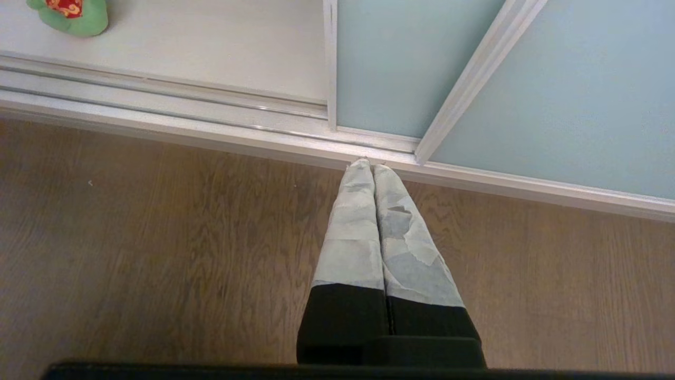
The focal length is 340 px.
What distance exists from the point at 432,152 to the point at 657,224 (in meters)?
0.53

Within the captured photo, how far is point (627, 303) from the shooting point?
661mm

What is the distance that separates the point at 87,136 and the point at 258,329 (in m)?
0.53

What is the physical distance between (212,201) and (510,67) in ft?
1.83

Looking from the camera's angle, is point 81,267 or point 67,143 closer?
point 81,267

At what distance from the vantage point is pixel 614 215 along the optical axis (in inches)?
27.33

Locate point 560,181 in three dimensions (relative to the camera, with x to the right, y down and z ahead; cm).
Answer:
(39.6, -1.9, 60.7)

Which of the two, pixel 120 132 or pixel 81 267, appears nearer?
pixel 81 267

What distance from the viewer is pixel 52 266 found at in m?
0.64

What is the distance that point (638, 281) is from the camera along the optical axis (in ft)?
2.20

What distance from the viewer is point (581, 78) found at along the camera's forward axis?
34.7 cm

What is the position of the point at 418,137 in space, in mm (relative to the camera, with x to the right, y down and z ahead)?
(143, -98, 613)

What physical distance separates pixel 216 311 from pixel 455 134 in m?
0.52

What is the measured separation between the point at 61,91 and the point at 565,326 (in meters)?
1.06

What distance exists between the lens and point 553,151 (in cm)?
50.4

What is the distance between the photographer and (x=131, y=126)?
2.185ft

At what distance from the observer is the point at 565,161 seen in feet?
1.73

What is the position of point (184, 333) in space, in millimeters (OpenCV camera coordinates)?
(-280, 257, 617)

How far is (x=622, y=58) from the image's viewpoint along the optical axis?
31.5 centimetres

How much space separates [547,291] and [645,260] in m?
0.22
